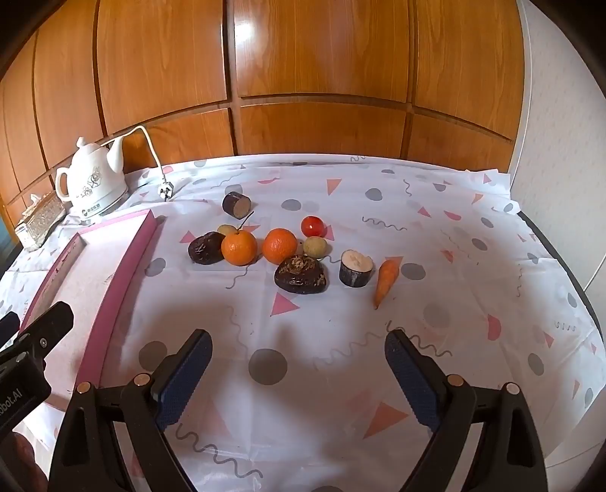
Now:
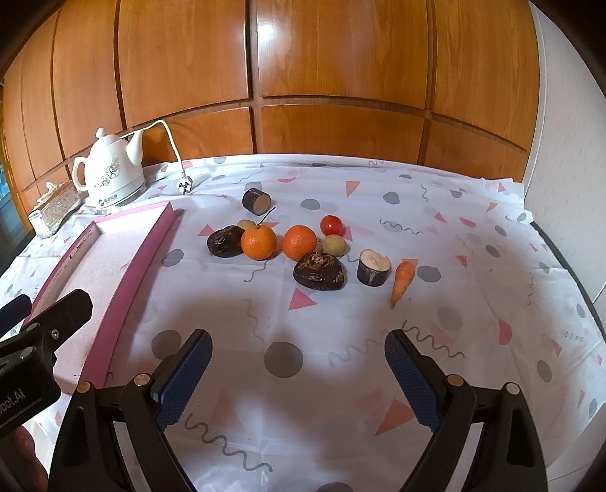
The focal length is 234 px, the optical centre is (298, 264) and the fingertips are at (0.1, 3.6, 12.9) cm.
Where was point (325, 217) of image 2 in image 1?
[306, 218]
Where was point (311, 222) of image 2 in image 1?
[291, 224]
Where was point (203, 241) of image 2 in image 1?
[184, 248]
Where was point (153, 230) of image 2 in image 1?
[136, 239]
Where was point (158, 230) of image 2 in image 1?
[141, 239]
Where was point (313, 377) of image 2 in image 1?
[298, 383]
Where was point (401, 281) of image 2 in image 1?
[385, 281]
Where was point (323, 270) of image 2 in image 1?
[303, 274]
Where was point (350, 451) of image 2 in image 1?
[340, 455]
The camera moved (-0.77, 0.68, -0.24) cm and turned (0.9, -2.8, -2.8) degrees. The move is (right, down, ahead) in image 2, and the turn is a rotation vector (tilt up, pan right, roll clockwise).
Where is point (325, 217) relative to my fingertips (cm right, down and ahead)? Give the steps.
In image 1: (306, 218)
Lens distortion: small
With the camera's turn undone = (306, 218) rotated by (-0.9, 2.8, 2.8) degrees = (320, 222)
Parallax in x = 320 - 325 = -5 px, too small to triangulate
Depth by eye ~ 28.8 cm
Right of the camera = (x - centre x) * depth / focal length = (325 - 298) * 28.8 / 234 = 3.3 cm
Down from the camera = (y - centre y) * depth / focal length = (217 - 264) * 28.8 / 234 = -5.8 cm
From the fingertips = (right, down, depth) - fingertips = (3.3, -5.8, 28.8) - (0.1, 3.6, 12.9) = (3.2, -9.4, 15.9) cm
Between the fingers? no
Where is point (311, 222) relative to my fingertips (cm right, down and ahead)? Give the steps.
In image 1: (291, 224)
Lens distortion: small
With the camera's turn undone = (291, 224) rotated by (-0.9, 2.8, 2.8) degrees = (304, 228)
Parallax in x = 304 - 311 = -7 px, too small to triangulate
Depth by eye ~ 31.8 cm
Right of the camera = (x - centre x) * depth / focal length = (311 - 298) * 31.8 / 234 = 1.8 cm
Down from the camera = (y - centre y) * depth / focal length = (222 - 264) * 31.8 / 234 = -5.7 cm
From the fingertips = (right, down, depth) - fingertips = (1.8, -5.7, 31.8) - (0.1, 3.6, 12.9) = (1.7, -9.3, 18.9) cm
Between the fingers? no
